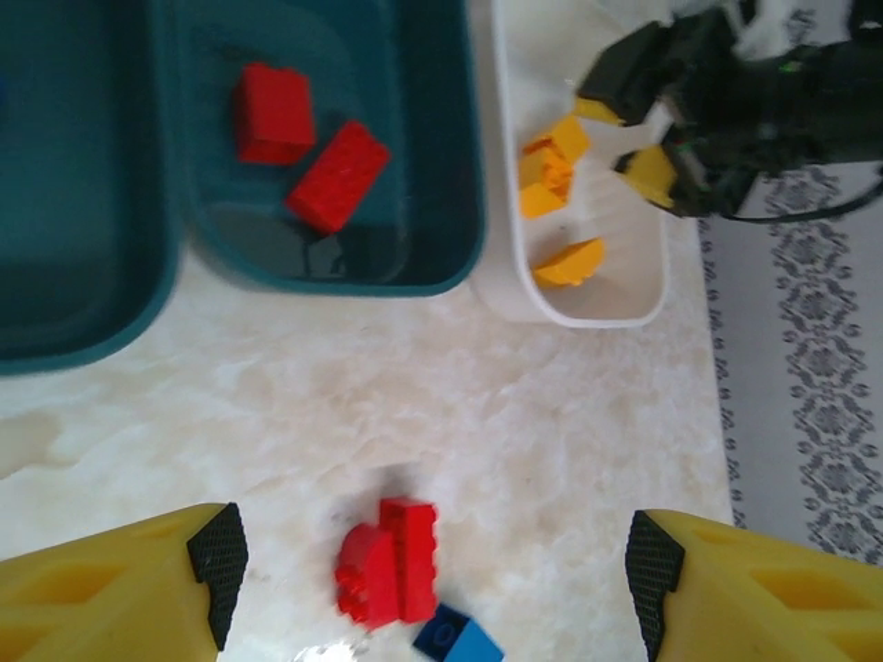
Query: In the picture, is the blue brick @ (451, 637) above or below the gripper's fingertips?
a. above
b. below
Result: b. below
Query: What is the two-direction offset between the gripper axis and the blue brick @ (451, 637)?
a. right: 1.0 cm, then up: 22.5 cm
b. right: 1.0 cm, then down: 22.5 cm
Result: b. right: 1.0 cm, then down: 22.5 cm
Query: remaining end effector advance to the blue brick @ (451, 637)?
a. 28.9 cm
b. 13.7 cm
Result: b. 13.7 cm
